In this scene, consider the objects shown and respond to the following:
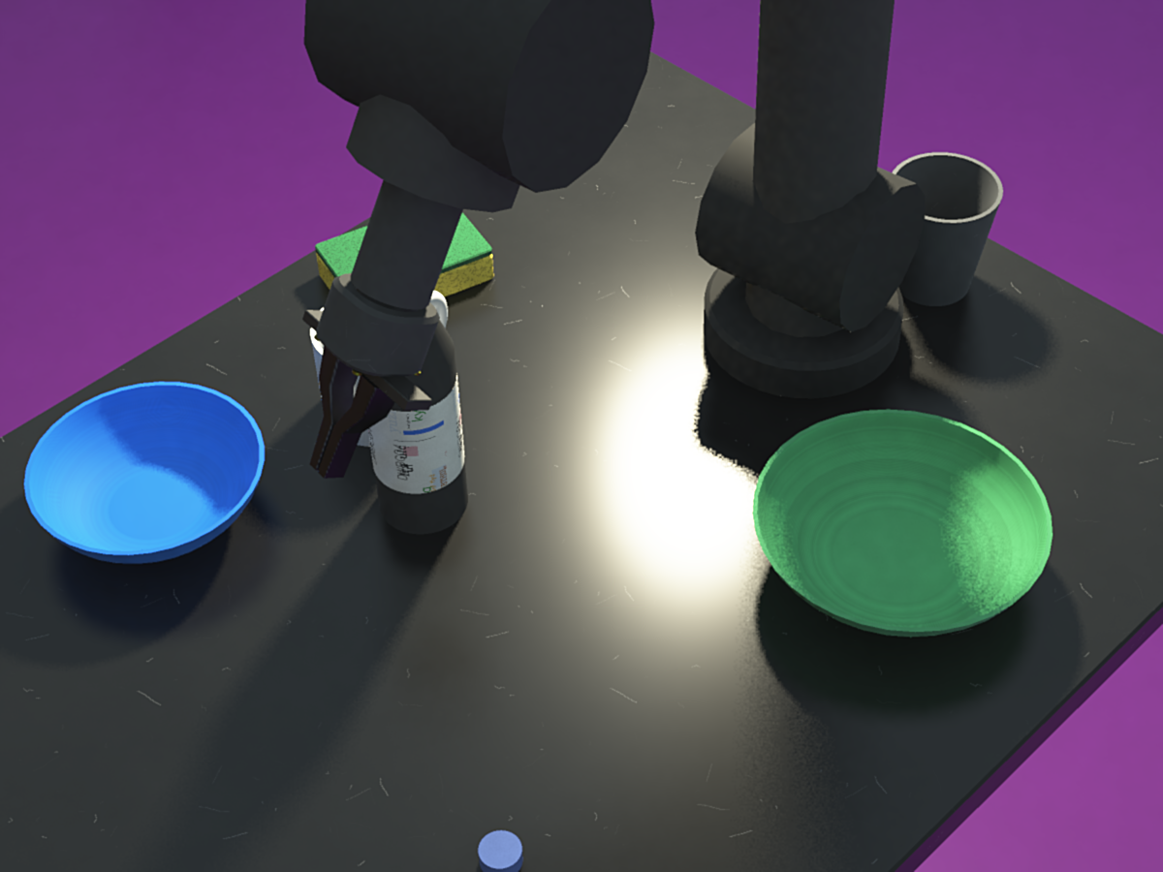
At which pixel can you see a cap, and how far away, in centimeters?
(500,853), 106.1 centimeters

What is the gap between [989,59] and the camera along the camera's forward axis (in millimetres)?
3135

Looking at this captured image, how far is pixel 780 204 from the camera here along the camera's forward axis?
1.24m

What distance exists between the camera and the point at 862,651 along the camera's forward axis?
117.0cm

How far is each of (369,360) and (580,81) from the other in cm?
16.9

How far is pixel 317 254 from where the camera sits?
141.1 cm

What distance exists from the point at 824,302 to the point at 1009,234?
164.7 centimetres

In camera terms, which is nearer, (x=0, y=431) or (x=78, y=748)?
(x=78, y=748)

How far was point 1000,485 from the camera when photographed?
122.9 centimetres

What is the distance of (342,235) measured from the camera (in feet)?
4.64

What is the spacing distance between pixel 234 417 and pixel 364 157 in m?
0.46

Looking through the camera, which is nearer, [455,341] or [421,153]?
[421,153]

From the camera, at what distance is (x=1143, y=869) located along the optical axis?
206.3cm

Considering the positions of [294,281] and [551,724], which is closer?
[551,724]

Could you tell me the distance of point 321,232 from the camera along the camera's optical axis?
2.85 meters

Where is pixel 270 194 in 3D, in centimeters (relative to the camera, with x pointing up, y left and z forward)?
(37.6, 48.3, 292.1)

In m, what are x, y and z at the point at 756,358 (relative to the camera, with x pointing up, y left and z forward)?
(0.054, -0.122, 1.309)

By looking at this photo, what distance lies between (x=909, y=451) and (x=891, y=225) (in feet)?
0.50

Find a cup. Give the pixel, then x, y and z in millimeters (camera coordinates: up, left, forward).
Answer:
[949, 241], at (138, -261, 1334)
